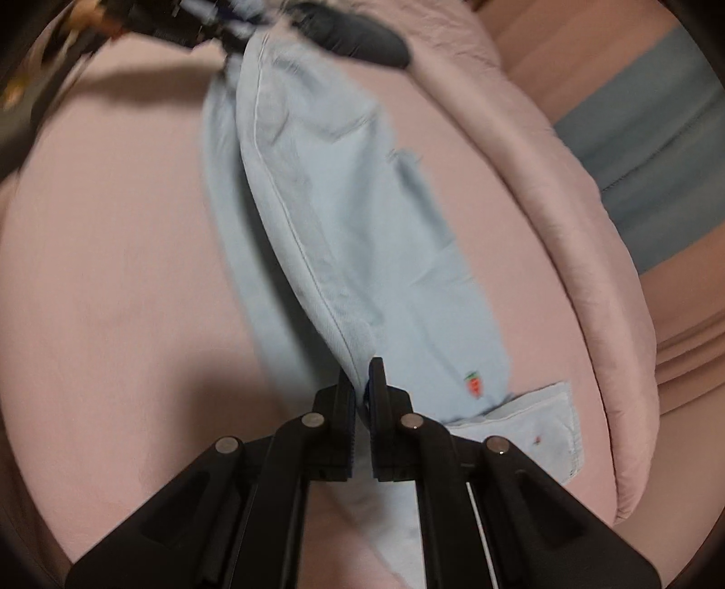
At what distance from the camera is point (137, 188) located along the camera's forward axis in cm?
12.3

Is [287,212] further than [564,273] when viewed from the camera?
No

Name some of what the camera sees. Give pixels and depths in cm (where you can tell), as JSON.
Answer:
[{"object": "pants", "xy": [344, 217]}, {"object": "rolled pink duvet", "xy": [566, 226], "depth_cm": 39.1}]

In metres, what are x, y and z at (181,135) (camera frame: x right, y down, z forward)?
(-0.137, -0.121, 0.152)

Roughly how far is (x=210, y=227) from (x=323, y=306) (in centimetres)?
8.8

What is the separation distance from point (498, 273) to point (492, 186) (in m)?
0.192

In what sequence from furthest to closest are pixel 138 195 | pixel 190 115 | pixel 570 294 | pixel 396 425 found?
pixel 570 294 > pixel 190 115 > pixel 138 195 > pixel 396 425

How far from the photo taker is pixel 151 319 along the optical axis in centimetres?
10.6

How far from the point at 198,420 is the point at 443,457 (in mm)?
102

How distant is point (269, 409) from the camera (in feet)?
0.385

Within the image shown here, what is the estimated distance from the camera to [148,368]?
3.80 inches

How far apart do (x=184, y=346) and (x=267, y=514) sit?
0.096 metres

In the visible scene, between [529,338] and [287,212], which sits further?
[529,338]

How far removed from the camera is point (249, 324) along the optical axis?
127mm

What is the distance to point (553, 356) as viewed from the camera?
0.257 metres

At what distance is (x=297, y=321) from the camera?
13.4 cm

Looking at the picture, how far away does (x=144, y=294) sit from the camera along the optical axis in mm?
108

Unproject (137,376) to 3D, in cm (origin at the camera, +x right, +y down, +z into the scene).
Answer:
(-10.2, 3.6, 9.2)
